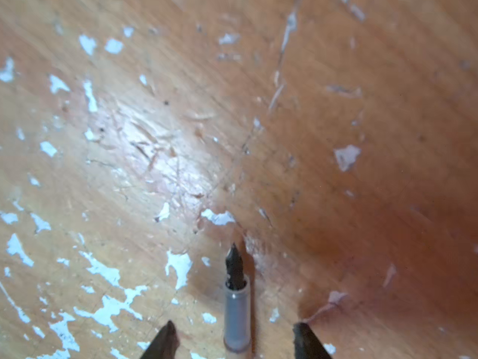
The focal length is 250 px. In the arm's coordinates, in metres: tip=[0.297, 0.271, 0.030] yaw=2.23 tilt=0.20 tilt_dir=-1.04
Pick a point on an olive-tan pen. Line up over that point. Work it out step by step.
Olive-tan pen: pixel (236, 326)
Spot straight below the gripper: (234, 329)
Gap right in the image ~ 0.001 m
Gap up in the image ~ 0.001 m
Image right, in the arm's axes = (cos(yaw), sin(yaw)) = (cos(2.23), sin(2.23)) = (-0.612, 0.790)
Image up, in the arm's axes = (-sin(yaw), cos(yaw)) = (-0.790, -0.612)
Move = gap right * image right + gap up * image up = 0.001 * (-0.612, 0.790) + 0.001 * (-0.790, -0.612) = (-0.001, 0.000) m
Goal = tip + move = (0.297, 0.271) + (-0.001, 0.000) = (0.296, 0.271) m
Distance to move = sqrt((-0.001)**2 + 0.000**2) = 0.001 m
Already lined up (within 0.02 m)? 0.001 < 0.02, so yes
